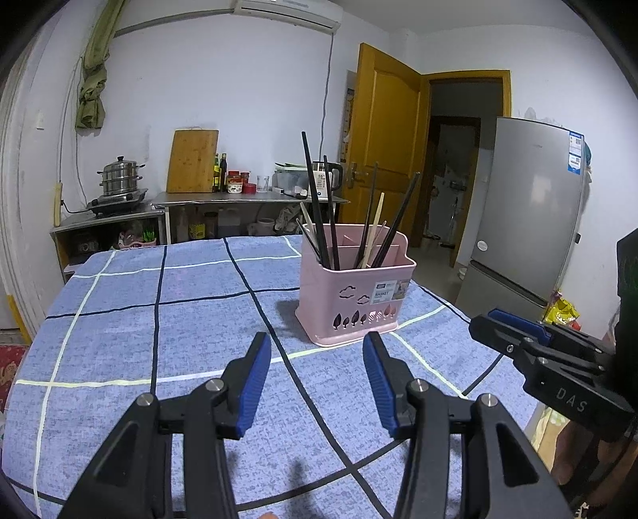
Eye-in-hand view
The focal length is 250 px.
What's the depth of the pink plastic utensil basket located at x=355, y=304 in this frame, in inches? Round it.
It's 12 in away.
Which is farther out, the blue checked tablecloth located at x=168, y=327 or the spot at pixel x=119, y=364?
The farther one is the blue checked tablecloth located at x=168, y=327.
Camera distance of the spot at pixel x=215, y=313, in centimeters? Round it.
Its depth is about 35 cm.
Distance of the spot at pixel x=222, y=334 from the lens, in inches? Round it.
Looks like 12 in.
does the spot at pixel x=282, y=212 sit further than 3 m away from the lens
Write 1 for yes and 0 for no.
0
